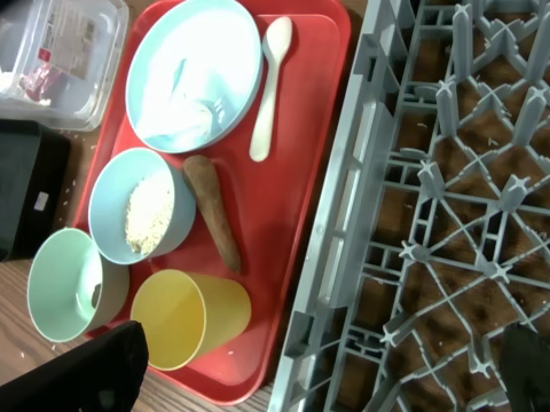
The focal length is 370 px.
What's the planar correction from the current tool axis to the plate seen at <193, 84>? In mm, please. Left 152 millimeters / up 21 millimeters
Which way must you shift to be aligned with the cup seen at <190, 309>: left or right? Left
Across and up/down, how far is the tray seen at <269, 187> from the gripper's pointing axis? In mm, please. Left 54 millimeters / down 65 millimeters
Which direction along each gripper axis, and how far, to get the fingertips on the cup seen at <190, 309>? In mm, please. Left 125 millimeters / down 163 millimeters / forward 203 millimeters
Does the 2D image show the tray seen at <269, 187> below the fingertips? No
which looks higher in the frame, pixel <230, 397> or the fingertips The fingertips
